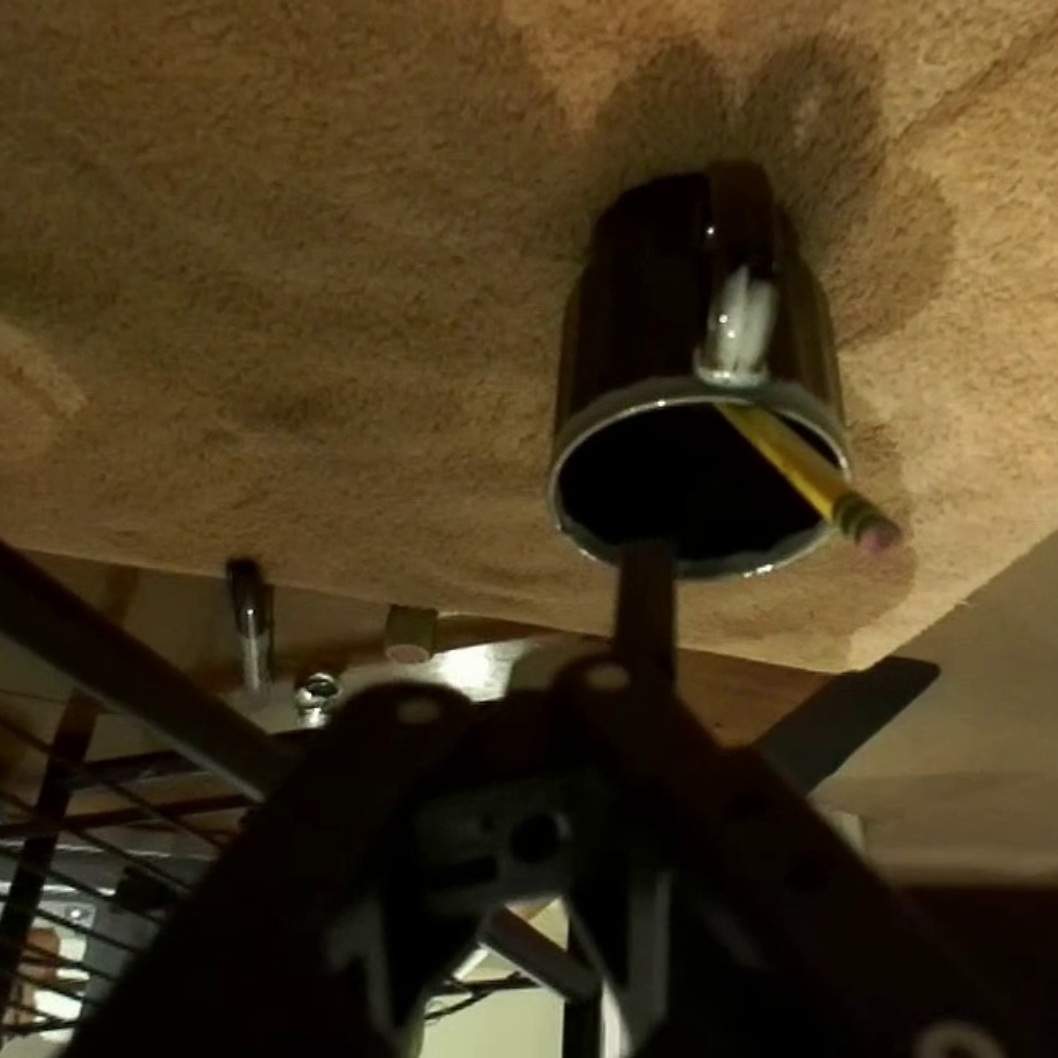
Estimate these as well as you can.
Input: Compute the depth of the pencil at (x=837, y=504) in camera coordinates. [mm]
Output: 258 millimeters
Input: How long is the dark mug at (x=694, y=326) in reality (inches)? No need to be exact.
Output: 4 inches
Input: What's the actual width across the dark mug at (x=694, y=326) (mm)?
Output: 64 millimeters
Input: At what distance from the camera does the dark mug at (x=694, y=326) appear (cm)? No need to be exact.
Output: 26 centimeters
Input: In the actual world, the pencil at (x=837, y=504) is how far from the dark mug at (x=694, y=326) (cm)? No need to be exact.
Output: 5 centimeters
